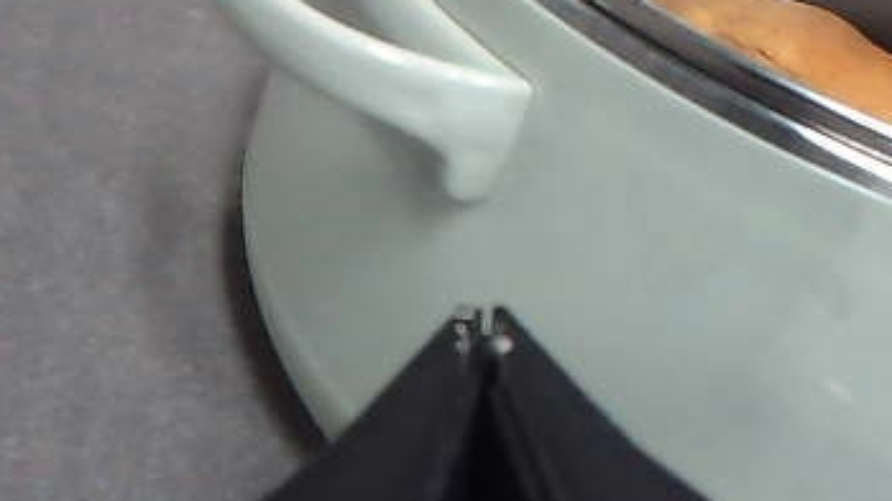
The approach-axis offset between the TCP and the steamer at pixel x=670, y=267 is 4 centimetres.
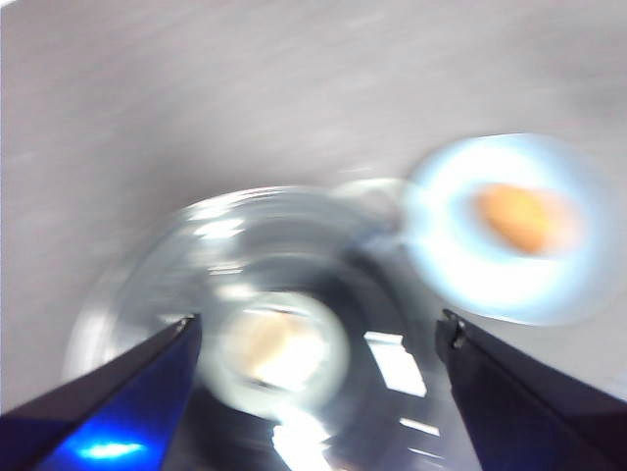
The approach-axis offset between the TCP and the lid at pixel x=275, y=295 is 12 centimetres.
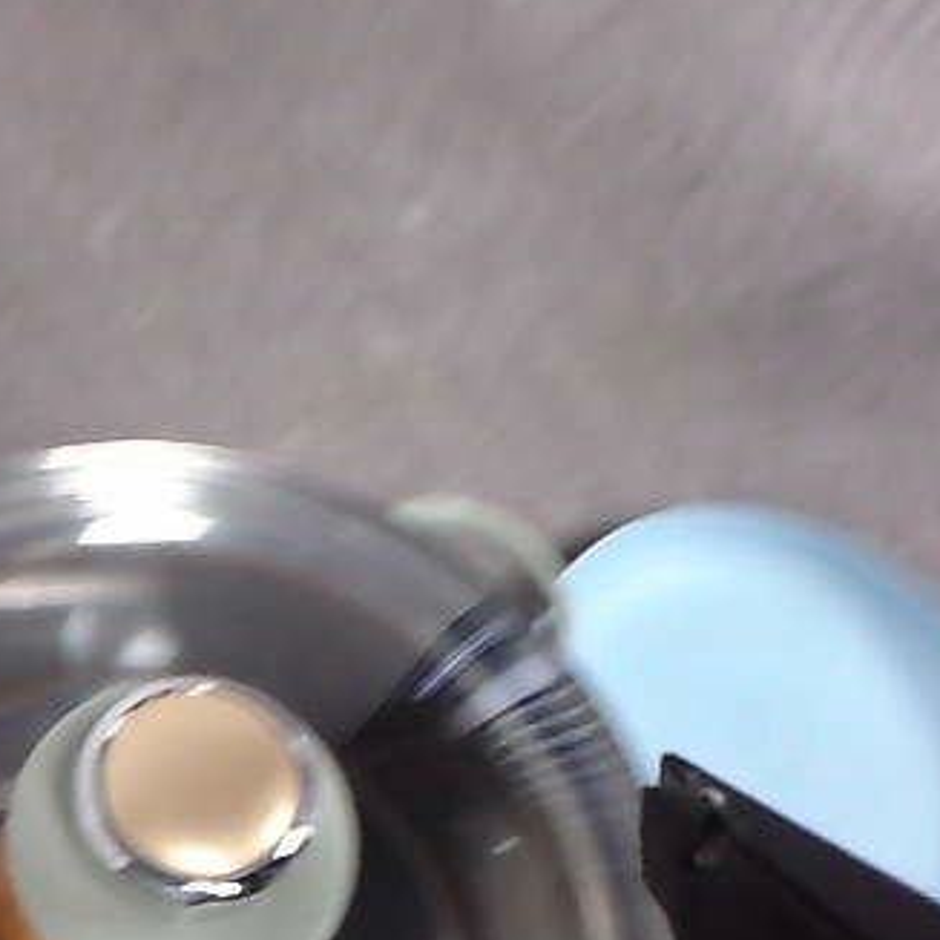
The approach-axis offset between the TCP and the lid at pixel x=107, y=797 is 10 centimetres.
